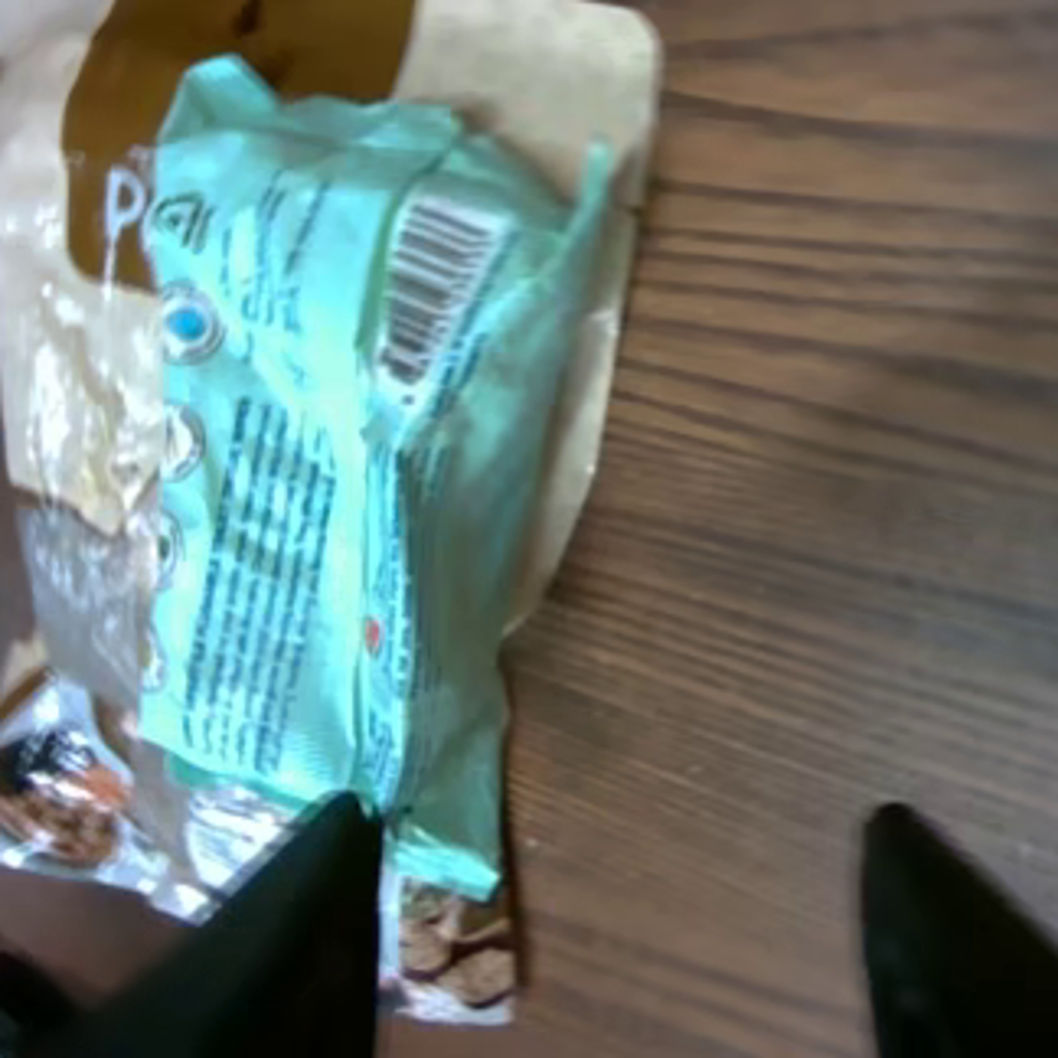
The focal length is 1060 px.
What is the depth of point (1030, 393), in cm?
14.2
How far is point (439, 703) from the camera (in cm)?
19.0
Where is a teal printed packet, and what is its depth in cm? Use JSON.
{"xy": [373, 256], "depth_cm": 15.5}
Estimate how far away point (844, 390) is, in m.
0.156
